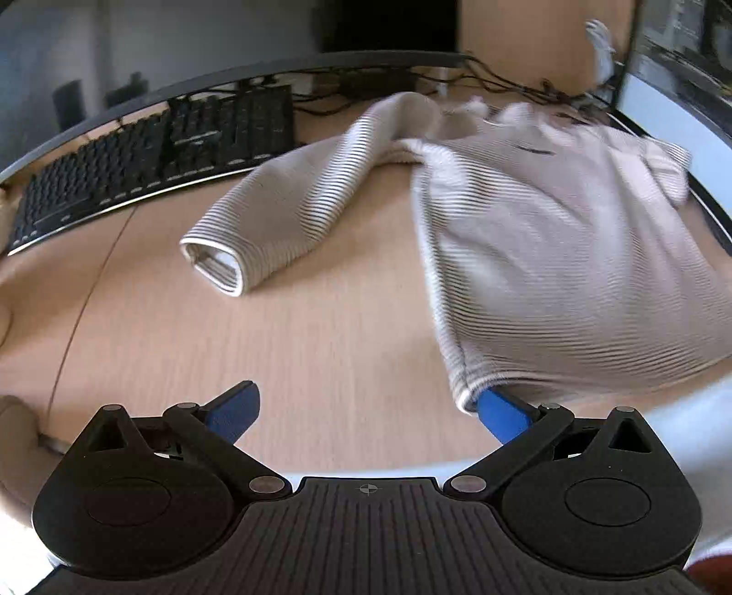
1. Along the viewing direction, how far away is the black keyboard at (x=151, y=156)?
11.3 inches
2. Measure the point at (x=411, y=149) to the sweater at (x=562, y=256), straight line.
6.3 inches
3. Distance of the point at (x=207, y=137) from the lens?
11.7 inches
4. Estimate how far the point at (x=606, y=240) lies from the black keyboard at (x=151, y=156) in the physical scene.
17.8 inches
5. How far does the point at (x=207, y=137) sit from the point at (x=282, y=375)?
10.6 inches
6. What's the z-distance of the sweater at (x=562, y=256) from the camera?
9.0 inches
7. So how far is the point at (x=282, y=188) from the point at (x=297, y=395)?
5.8 inches
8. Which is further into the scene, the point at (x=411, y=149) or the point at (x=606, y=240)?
The point at (x=411, y=149)
